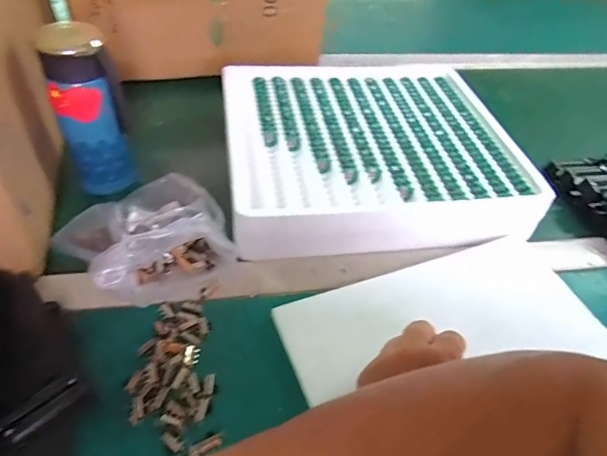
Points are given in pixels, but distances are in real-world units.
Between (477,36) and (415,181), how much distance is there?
0.705m

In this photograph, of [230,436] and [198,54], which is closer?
[230,436]

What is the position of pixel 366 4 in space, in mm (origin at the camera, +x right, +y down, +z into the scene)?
(140, -498, 999)

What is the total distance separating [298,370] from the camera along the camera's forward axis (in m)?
0.358

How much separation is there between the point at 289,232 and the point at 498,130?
11.63 inches

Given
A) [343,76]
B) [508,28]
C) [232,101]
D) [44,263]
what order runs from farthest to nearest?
[508,28] > [343,76] > [232,101] > [44,263]

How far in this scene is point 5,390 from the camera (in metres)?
0.307

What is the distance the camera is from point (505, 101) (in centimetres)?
80.6

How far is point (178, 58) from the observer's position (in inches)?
24.72

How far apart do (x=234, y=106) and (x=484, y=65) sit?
49.6cm

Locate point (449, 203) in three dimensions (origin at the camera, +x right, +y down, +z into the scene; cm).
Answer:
(14.5, -2.4, 44.6)

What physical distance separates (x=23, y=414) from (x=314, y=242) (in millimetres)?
258

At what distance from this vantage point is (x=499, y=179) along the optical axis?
478mm

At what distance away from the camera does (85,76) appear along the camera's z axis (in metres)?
0.416

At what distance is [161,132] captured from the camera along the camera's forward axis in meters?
0.590

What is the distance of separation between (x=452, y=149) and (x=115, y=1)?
1.497 feet

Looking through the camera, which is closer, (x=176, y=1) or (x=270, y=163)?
(x=270, y=163)

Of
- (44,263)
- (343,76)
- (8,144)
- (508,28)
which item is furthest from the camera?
(508,28)

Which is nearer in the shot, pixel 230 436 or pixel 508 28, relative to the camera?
pixel 230 436

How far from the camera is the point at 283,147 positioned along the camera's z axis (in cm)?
50.0

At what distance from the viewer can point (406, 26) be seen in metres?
1.019

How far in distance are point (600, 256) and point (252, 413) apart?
397mm

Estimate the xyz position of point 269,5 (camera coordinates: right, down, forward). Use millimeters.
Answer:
(-47, -306, 619)
